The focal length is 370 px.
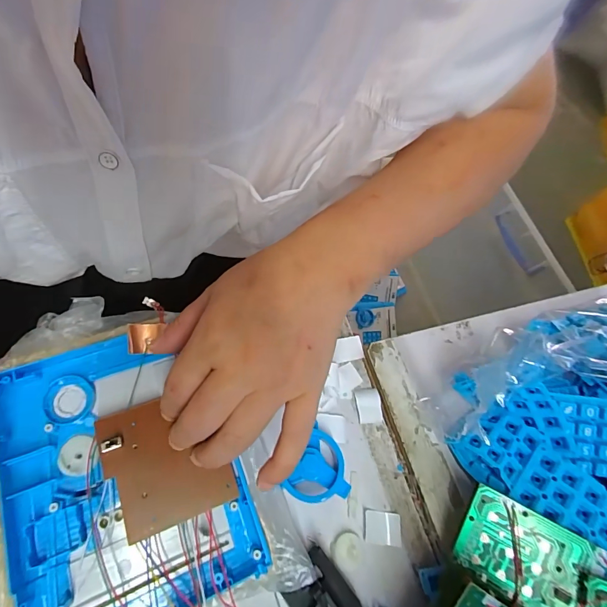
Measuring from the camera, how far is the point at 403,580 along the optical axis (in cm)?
29.2

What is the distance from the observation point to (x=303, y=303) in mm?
212

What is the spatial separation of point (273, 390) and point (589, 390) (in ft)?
0.98

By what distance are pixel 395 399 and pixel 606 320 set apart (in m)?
0.19

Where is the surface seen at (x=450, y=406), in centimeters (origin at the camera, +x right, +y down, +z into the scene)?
(11.5, 8.2, 33.3)

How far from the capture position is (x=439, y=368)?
34.7 cm

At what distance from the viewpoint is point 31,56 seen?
14.9 cm

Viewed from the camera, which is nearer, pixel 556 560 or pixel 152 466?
pixel 152 466

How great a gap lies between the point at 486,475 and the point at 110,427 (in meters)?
0.27

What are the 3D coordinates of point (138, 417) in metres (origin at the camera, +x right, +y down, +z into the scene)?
(-0.110, 0.073, 0.238)

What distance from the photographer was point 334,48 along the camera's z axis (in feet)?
0.69

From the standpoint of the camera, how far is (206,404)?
0.20m

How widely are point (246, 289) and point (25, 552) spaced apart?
0.618 ft

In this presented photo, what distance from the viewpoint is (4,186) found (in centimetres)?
17.5

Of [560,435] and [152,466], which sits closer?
[152,466]

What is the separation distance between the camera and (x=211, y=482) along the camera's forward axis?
0.24m

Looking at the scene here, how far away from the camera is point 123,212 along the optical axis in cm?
21.6

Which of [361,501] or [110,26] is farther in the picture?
[361,501]

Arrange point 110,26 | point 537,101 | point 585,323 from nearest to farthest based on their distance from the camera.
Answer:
point 110,26, point 537,101, point 585,323

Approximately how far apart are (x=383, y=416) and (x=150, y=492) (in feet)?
0.62

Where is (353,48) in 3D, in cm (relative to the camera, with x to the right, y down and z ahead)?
(2.7, -15.0, 21.2)

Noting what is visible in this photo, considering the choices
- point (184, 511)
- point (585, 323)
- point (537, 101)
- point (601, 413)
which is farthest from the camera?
point (585, 323)
